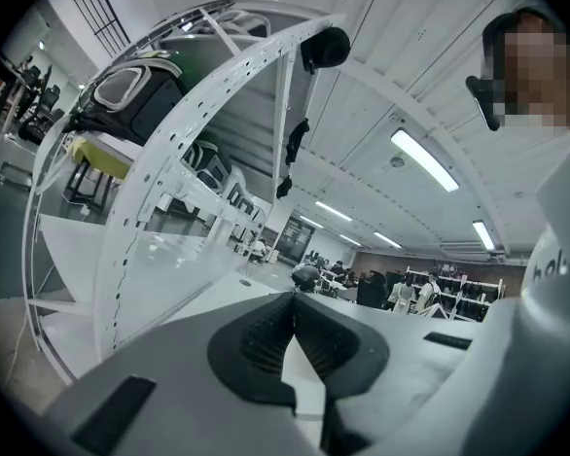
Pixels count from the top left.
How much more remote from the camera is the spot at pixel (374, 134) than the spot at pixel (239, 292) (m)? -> 1.12 m
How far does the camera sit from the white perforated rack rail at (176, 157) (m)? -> 0.17 m
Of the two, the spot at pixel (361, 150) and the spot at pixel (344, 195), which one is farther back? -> The spot at pixel (344, 195)
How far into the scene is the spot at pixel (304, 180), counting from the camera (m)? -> 3.96 m
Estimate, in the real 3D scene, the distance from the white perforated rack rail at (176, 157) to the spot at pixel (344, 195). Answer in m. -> 4.01 m
